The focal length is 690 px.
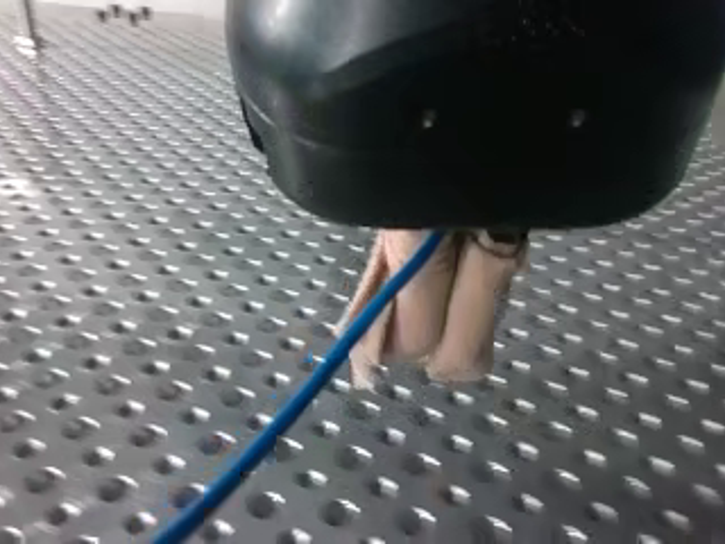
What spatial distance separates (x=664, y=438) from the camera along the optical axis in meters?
0.208

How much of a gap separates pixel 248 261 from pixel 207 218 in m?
0.043

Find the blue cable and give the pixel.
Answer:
(288, 409)

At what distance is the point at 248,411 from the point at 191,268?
0.090 meters

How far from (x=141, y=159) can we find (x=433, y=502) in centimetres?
26.6

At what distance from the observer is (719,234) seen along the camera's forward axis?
32.7 cm

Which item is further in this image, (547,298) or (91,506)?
(547,298)

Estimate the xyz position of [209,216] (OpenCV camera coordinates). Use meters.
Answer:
(-0.071, -0.026, 0.325)

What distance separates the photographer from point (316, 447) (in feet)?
0.660

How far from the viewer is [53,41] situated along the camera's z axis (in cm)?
58.6

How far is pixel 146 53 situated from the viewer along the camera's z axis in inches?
22.28

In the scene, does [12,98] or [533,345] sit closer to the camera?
[533,345]

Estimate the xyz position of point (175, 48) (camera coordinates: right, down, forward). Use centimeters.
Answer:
(-15.3, -18.3, 58.4)

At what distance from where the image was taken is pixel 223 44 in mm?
603

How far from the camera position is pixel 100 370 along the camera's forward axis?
0.750 ft

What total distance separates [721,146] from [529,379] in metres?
0.292

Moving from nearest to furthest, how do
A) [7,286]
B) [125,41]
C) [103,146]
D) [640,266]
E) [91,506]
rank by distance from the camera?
[91,506], [7,286], [640,266], [103,146], [125,41]

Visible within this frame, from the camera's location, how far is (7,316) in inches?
10.05
